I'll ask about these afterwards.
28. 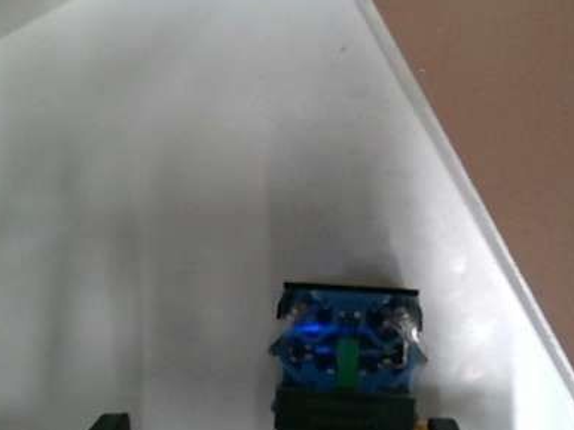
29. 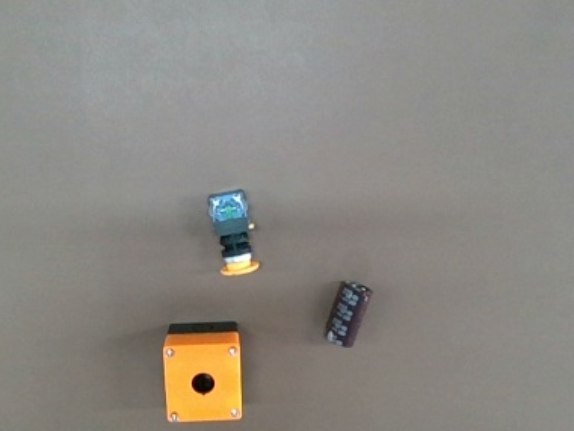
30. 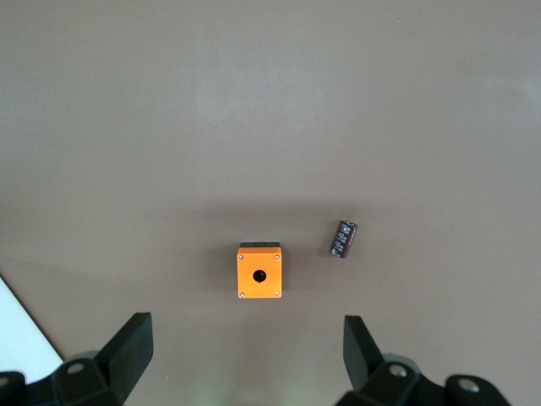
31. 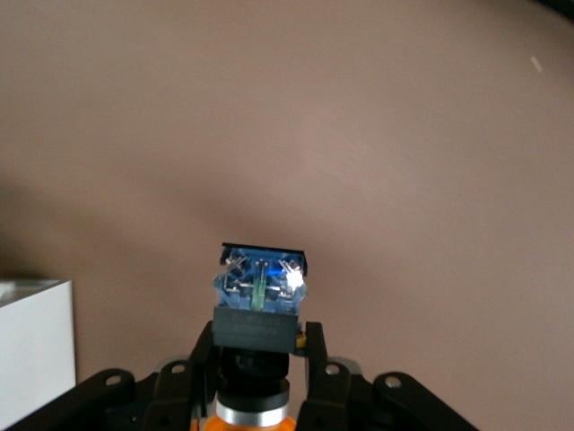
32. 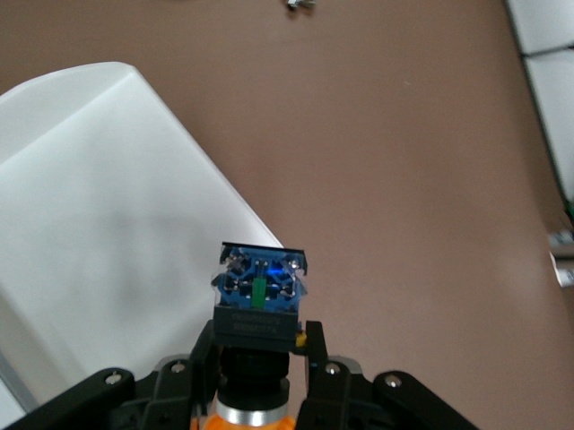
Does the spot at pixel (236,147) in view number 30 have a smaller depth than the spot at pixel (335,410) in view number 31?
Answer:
No
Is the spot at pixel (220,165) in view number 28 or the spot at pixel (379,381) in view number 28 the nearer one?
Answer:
The spot at pixel (379,381) in view number 28
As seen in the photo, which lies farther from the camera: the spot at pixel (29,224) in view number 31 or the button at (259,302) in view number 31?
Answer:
The spot at pixel (29,224) in view number 31
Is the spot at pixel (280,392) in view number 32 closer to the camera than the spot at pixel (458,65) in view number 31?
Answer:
Yes
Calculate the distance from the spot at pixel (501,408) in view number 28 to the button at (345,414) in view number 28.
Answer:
4.8 centimetres
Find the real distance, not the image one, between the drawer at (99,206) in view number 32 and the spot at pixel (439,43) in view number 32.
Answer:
56.4 centimetres
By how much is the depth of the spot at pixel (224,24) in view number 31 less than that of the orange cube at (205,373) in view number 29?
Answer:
11.9 centimetres
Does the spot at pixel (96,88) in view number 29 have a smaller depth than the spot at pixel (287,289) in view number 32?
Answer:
No
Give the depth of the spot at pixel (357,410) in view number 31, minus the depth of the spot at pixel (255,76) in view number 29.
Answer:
-45.1 centimetres
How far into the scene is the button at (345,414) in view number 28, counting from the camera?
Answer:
13.3 centimetres
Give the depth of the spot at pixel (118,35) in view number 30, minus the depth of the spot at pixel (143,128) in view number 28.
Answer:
34.4 centimetres
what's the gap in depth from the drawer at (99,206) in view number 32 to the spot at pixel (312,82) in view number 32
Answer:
24.1 centimetres
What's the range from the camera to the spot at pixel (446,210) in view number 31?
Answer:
43.6 centimetres
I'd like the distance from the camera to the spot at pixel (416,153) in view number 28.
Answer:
15.7 centimetres
